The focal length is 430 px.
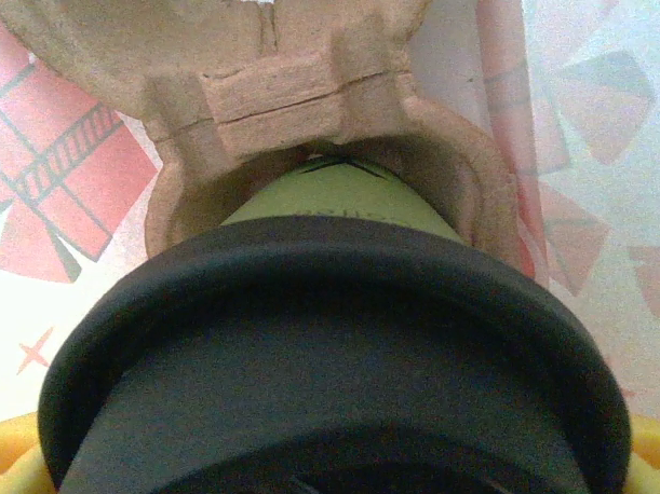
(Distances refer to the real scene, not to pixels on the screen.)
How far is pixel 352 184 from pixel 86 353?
6.0cm

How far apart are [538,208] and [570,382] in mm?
125

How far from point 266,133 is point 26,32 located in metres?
0.068

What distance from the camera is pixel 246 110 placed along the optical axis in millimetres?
102

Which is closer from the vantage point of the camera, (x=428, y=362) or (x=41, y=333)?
(x=428, y=362)

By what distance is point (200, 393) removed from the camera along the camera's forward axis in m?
0.049

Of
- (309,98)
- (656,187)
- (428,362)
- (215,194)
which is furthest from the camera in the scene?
(656,187)

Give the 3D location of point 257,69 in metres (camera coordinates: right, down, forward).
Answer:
(-0.017, -0.041, 0.098)

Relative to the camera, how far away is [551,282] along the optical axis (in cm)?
16.5

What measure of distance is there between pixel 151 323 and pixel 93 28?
0.092 metres

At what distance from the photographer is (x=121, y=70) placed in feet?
0.366

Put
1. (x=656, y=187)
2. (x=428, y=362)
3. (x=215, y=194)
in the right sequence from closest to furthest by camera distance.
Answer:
(x=428, y=362) < (x=215, y=194) < (x=656, y=187)

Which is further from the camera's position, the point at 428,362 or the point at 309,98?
the point at 309,98

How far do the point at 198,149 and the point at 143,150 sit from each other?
1.95 inches

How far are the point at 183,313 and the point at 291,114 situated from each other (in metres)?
0.060

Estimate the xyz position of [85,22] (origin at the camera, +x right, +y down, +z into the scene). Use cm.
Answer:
(-6.4, -5.9, 11.0)

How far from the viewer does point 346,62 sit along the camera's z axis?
9.9cm

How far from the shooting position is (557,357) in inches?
2.38

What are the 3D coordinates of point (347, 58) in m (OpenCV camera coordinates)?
(0.004, -0.044, 0.098)

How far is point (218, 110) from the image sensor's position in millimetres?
103

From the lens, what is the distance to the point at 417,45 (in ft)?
0.443

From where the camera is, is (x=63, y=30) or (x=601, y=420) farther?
(x=63, y=30)

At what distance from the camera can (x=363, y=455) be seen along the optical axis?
0.044 m
